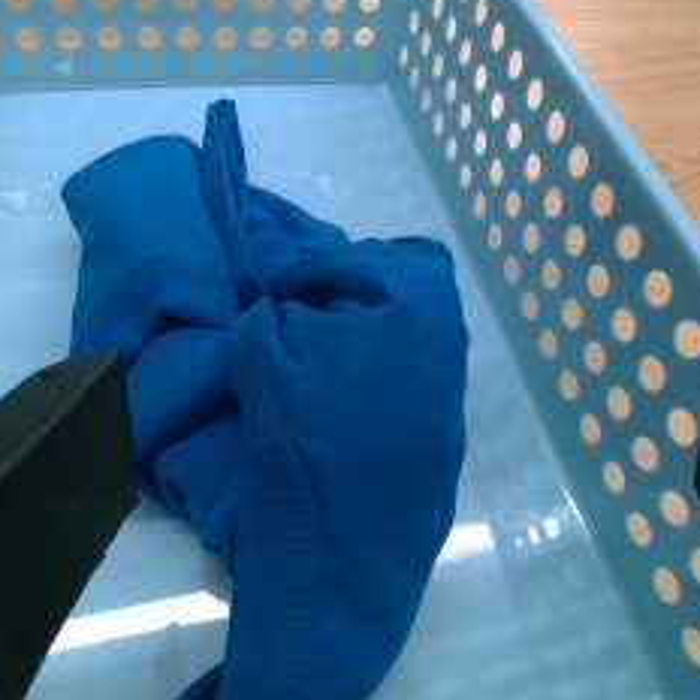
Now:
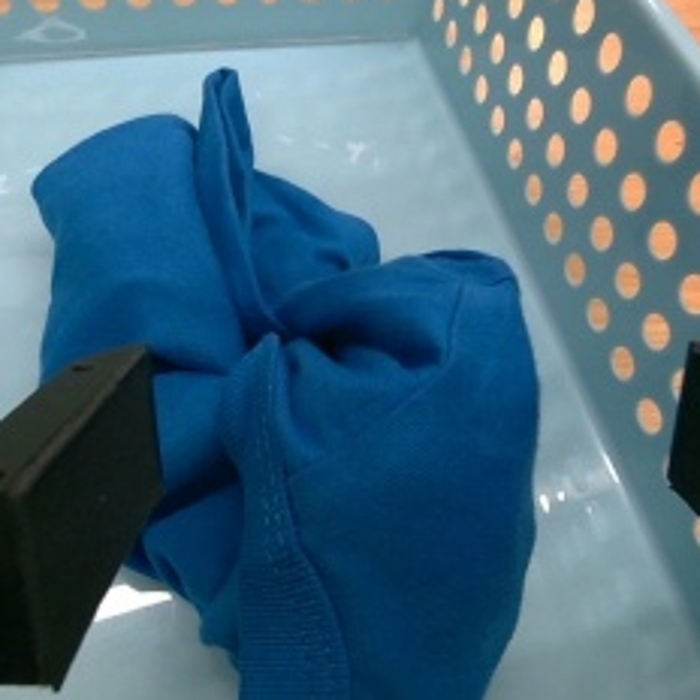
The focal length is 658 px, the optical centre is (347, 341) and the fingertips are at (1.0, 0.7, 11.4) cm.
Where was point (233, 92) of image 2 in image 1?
[232, 118]
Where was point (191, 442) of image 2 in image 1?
[200, 377]
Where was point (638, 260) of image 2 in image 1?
[558, 257]
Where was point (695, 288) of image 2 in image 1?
[598, 275]
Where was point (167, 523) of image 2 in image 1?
[177, 448]
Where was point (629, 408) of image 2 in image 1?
[554, 379]
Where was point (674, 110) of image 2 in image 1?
[579, 137]
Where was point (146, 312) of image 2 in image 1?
[166, 279]
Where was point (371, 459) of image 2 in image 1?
[340, 366]
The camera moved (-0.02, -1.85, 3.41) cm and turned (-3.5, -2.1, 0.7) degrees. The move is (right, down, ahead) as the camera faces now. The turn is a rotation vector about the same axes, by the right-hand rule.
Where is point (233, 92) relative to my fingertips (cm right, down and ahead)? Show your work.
Same point in image 1: (232, 118)
Lens distortion: small
Corrected for the turn = (232, 118) rotated by (3.5, 2.1, -0.7) degrees = (251, 75)
Shift in x = 251 − 233 = 18 px
Pixels from centre = 251 − 347 = -96 px
Depth = (focal length × move right − pixels from centre × move ahead) ÷ shift = (658 × (-0.02) − (-96) × 3.41) ÷ 18 = (-13.16 − (-327.36)) ÷ 18 = 314.2 ÷ 18 = 17.5 cm
Right of the camera = (x − centre x) × depth ÷ focal length = (233 − 347) × 17.5 ÷ 658 = -3.0 cm
Down from the camera = (y − centre y) × depth ÷ focal length = (92 − 341) × 17.5 ÷ 658 = -6.6 cm
Offset = (right, down, depth) − fingertips = (-3.0, -6.6, 17.5) − (1.0, 0.7, 11.4) = (-4.0, -7.3, 6.1) cm
Would closing now pinch that exact spot? no
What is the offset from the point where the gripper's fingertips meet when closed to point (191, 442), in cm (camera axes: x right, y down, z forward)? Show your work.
Same point in image 1: (200, 377)
Lens distortion: small
Corrected for the turn = (200, 377) rotated by (3.5, 2.1, -0.7) degrees = (226, 338)
Shift in y = 338 − 442 = -104 px
Pixels from centre = 338 − 341 = -3 px
Depth = (focal length × move down − pixels from centre × move ahead) ÷ shift = (658 × (-1.85) − (-3) × 3.41) ÷ (-104) = (-1217.3 − (-10.23)) ÷ (-104) = -1207.07 ÷ (-104) = 11.6 cm
Right of the camera = (x − centre x) × depth ÷ focal length = (191 − 347) × 11.6 ÷ 658 = -2.8 cm
Down from the camera = (y − centre y) × depth ÷ focal length = (442 − 341) × 11.6 ÷ 658 = 1.8 cm
Offset = (right, down, depth) − fingertips = (-2.8, 1.8, 11.6) − (1.0, 0.7, 11.4) = (-3.8, 1.1, 0.2) cm
Would closing now pinch that exact spot? maybe
